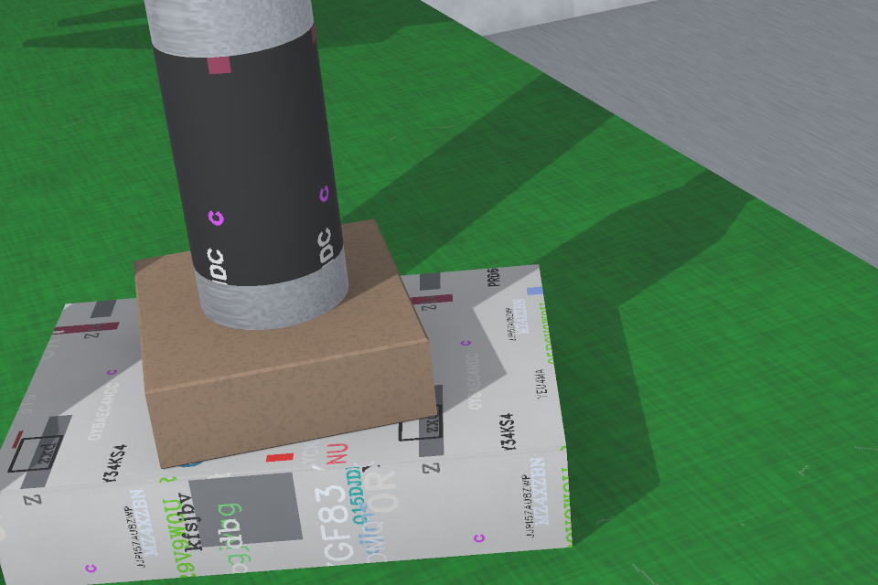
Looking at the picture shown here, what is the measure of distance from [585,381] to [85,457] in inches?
6.99

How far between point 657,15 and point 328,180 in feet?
9.891

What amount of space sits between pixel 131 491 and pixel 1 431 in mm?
119

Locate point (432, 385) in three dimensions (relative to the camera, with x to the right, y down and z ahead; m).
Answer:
(-0.002, 0.028, 0.444)

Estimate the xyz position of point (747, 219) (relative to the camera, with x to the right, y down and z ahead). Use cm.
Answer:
(13.0, -3.1, 63.0)

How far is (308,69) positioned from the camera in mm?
427

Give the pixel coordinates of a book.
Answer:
(299, 494)

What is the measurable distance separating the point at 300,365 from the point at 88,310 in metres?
0.132

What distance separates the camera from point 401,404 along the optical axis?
0.445 meters

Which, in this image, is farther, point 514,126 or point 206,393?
point 514,126

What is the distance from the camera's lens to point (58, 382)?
0.489m

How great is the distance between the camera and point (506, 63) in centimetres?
83.0

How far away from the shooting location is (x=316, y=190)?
44.0 centimetres

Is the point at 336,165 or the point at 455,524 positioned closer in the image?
the point at 455,524

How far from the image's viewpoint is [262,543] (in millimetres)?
444

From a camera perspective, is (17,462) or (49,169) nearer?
(17,462)

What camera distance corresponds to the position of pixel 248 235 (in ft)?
1.430

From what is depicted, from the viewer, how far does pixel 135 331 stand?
1.690ft
